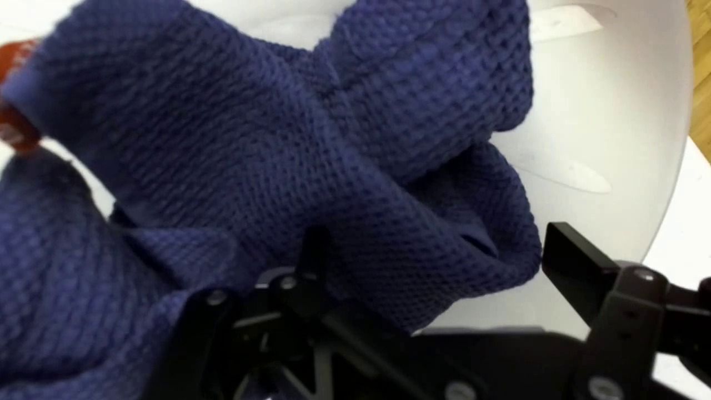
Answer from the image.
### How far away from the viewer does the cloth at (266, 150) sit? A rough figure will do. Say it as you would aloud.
fourteen centimetres

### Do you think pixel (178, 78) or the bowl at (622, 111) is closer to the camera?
pixel (178, 78)

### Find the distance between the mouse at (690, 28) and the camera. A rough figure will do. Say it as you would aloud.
can't see any mouse

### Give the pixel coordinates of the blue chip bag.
no blue chip bag visible

